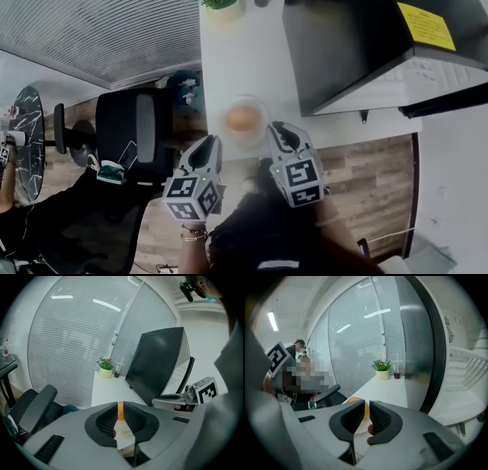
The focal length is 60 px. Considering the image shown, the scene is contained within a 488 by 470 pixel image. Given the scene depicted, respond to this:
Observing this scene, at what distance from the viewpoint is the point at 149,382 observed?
304 millimetres

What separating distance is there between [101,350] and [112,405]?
1.816 feet

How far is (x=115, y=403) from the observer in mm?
98

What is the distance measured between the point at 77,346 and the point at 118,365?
1.433 ft

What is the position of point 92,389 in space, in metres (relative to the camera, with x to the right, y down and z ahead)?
(-0.363, 0.202, 0.644)

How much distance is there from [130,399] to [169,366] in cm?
27.5

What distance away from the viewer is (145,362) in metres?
0.358

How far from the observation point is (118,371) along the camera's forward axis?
57.3 cm

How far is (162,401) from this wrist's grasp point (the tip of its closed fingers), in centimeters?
10.9

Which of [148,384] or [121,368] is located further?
[121,368]

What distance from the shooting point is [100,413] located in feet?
0.205

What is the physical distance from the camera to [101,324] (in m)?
0.426

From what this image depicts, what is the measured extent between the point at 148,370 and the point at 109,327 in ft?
1.742

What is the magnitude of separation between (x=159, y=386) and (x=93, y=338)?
24.84 inches

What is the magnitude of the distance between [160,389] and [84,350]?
0.656 meters

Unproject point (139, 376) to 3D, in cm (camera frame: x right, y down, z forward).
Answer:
(12.2, 2.1, 38.3)

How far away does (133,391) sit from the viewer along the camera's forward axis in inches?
16.83

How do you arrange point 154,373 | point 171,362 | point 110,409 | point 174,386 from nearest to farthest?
point 110,409
point 171,362
point 154,373
point 174,386

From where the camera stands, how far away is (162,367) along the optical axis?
0.246m

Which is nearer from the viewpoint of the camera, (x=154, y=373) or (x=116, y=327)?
(x=154, y=373)

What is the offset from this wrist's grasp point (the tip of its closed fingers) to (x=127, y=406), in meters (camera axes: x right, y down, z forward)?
(0.002, 0.008, -0.015)

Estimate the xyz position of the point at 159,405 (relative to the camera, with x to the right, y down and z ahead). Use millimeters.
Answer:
(111, 95, 134)

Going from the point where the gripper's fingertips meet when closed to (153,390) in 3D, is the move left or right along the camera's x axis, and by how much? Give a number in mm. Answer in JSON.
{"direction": "right", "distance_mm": 159}

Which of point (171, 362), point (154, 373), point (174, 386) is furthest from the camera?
point (174, 386)

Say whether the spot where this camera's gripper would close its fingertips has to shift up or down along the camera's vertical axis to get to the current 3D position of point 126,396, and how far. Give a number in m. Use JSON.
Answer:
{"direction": "down", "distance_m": 0.094}

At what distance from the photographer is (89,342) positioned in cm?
46.1

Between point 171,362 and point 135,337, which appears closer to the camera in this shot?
point 171,362
